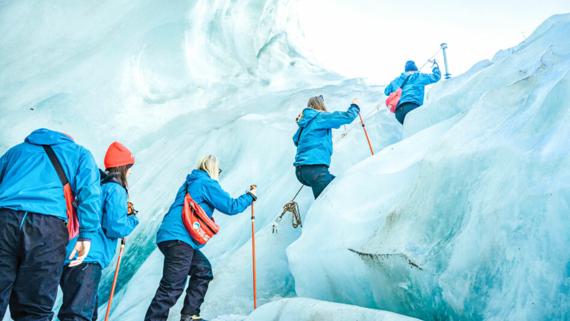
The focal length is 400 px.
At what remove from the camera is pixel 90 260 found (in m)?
2.31

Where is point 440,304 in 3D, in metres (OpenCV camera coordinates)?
(0.73, 0.68, 1.89)

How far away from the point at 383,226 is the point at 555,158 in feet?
3.14

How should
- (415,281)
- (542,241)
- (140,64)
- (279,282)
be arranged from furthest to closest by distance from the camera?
(140,64) > (279,282) > (415,281) > (542,241)

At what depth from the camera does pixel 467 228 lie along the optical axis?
6.20 feet

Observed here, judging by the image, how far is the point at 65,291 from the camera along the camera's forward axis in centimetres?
224

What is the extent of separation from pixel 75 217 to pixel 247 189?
308cm

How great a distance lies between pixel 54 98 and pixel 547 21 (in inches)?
245

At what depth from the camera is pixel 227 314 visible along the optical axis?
9.89ft

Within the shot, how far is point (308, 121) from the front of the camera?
349 centimetres

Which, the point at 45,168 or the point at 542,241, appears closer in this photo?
the point at 542,241

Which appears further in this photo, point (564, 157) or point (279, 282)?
point (279, 282)

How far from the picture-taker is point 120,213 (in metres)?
2.47

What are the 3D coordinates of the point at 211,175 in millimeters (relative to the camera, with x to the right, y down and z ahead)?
(-546, 109, 2986)

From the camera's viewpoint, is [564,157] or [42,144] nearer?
[564,157]

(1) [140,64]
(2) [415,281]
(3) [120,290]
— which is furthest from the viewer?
(1) [140,64]

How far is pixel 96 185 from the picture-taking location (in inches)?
86.1

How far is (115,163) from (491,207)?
2217 millimetres

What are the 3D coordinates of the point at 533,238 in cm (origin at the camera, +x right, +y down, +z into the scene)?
(101, 32, 164)

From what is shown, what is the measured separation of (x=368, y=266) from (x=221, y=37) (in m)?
5.52

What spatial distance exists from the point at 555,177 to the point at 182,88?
5.65m

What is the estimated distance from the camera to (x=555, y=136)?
5.98ft

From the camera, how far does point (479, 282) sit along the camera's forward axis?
1763 mm
